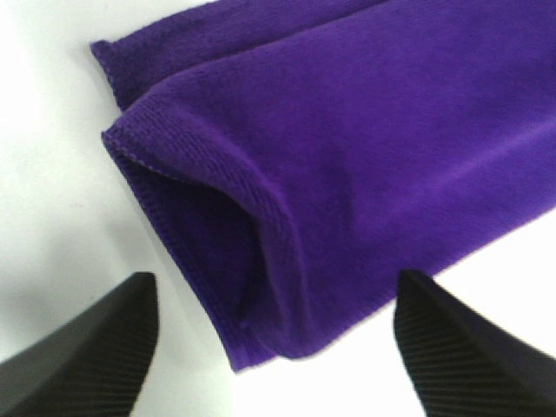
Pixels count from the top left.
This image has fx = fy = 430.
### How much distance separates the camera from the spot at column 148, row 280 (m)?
0.111m.

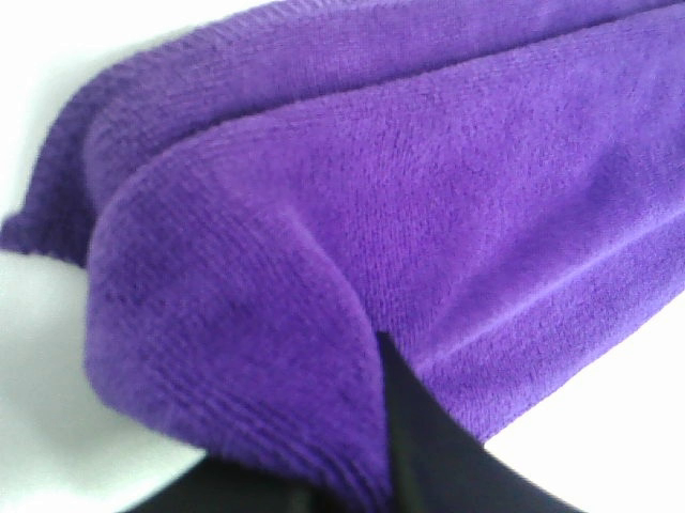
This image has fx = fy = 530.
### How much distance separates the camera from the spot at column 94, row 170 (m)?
0.096m.

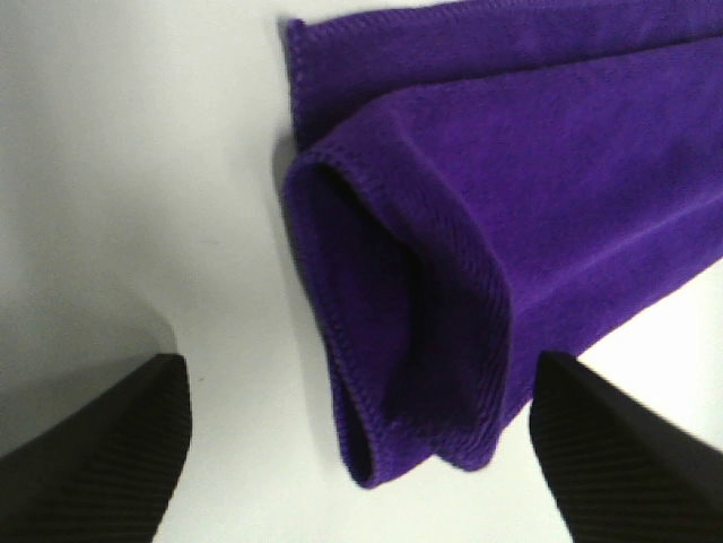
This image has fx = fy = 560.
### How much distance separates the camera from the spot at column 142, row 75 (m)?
0.111m.

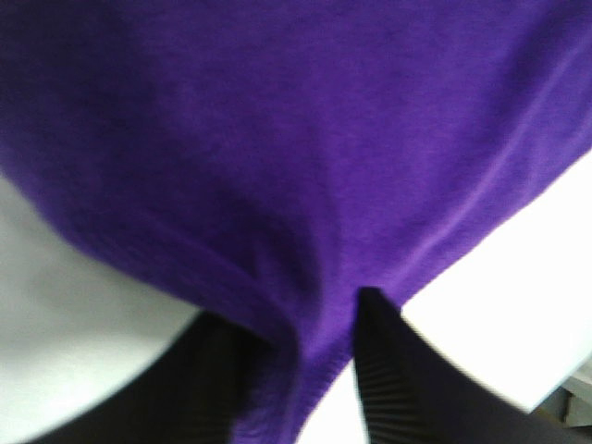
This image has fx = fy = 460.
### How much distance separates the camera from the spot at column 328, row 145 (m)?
0.121m.

